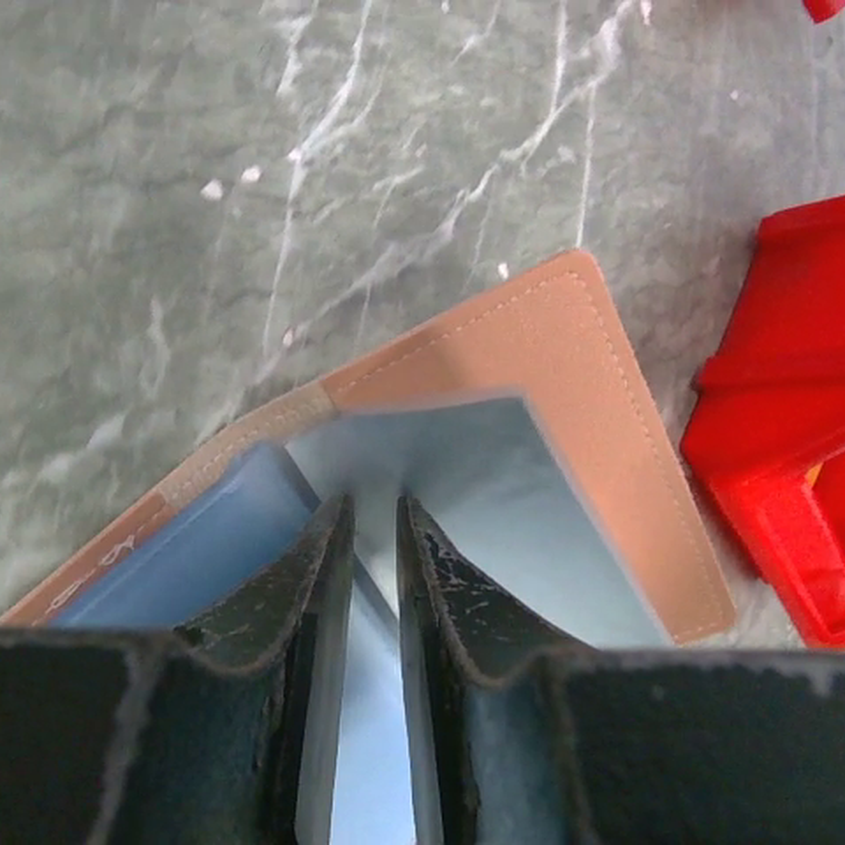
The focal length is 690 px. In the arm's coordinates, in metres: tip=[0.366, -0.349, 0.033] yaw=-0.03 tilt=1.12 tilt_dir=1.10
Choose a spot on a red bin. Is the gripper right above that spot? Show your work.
Red bin: at (814, 440)
Going straight down, the gripper lands at: (380, 513)
Offset right in the image ≈ 0.156 m
Offset up in the image ≈ 0.020 m
Image right, in the arm's axes = (cos(yaw), sin(yaw)) = (cos(-0.03), sin(-0.03)) = (1.000, -0.030)
Image up, in the arm's axes = (-sin(yaw), cos(yaw)) = (0.030, 1.000)
Move = offset right · image right + offset up · image up = 0.156 · (1.000, -0.030) + 0.020 · (0.030, 1.000) = (0.157, 0.015) m
Target = tip + move = (0.366, -0.349) + (0.157, 0.015) = (0.523, -0.334) m
Distance to move = √(0.157² + 0.015²) = 0.158 m
Lined up (within 0.02 m)? 0.158 ≥ 0.02, so no
